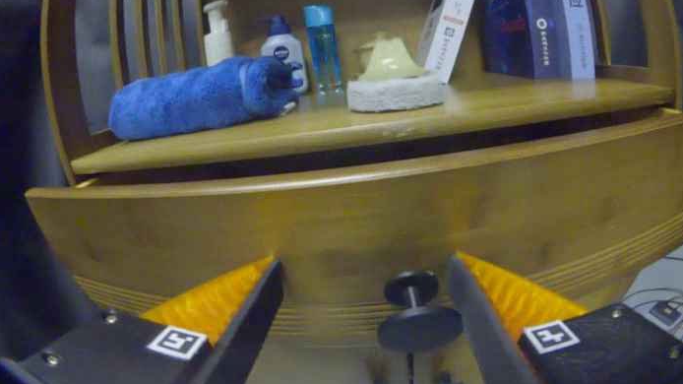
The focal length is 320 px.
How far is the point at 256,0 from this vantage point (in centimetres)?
44.1

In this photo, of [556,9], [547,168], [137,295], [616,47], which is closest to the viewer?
[547,168]

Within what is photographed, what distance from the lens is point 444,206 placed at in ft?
0.450

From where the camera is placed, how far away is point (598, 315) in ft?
0.222

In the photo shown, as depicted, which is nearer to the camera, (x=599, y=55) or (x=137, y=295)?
(x=137, y=295)

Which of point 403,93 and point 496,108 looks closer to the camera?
point 496,108

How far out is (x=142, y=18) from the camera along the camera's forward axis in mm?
278

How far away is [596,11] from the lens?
209 mm

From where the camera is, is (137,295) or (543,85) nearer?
(137,295)

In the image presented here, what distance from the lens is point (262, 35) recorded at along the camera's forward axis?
0.471 metres

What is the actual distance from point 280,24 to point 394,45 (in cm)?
28.1

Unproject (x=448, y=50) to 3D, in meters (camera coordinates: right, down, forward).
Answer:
(0.122, -0.183, 0.321)

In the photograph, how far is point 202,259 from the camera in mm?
158

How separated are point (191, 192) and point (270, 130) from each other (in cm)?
9.2

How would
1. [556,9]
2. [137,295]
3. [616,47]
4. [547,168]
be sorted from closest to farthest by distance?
1. [547,168]
2. [137,295]
3. [556,9]
4. [616,47]

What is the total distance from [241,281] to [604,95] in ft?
0.905

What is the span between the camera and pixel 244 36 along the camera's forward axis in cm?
47.2

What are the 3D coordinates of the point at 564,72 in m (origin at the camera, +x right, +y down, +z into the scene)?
(0.245, -0.141, 0.268)

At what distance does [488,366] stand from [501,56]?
43.4 cm

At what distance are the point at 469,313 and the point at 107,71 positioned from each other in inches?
28.28

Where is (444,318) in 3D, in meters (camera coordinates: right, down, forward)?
(0.042, 0.064, 0.123)

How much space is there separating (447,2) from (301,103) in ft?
0.726

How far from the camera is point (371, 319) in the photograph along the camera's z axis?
0.164m
